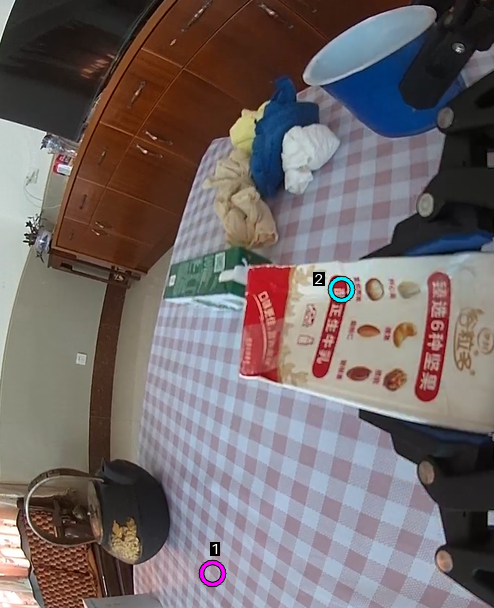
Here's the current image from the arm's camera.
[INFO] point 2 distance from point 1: 321 mm
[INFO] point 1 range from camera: 233 mm
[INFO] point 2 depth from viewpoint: 106 mm
